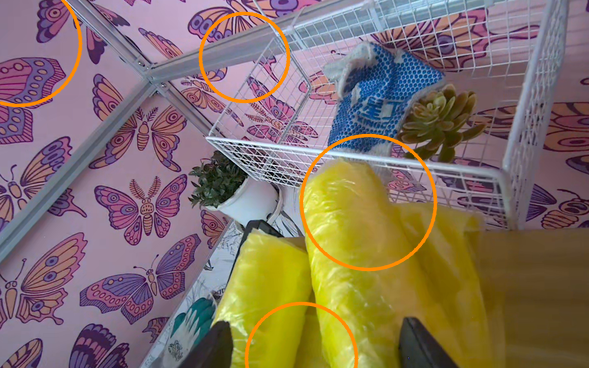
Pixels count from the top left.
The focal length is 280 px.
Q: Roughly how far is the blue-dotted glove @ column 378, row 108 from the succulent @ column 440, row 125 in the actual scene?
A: Roughly 2.8 inches
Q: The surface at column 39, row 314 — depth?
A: Roughly 25.9 inches
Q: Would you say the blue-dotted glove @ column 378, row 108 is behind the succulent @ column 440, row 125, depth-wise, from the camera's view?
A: Yep
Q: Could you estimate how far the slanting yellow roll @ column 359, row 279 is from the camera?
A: Roughly 4.3 inches
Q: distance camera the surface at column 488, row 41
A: Roughly 9.7 inches
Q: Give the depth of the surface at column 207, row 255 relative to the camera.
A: Roughly 36.0 inches
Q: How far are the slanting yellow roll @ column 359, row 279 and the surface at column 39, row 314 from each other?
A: Roughly 32.9 inches
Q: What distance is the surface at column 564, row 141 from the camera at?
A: Roughly 11.1 inches
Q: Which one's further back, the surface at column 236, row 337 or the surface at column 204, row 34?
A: The surface at column 204, row 34
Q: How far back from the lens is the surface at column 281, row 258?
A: Roughly 6.3 inches
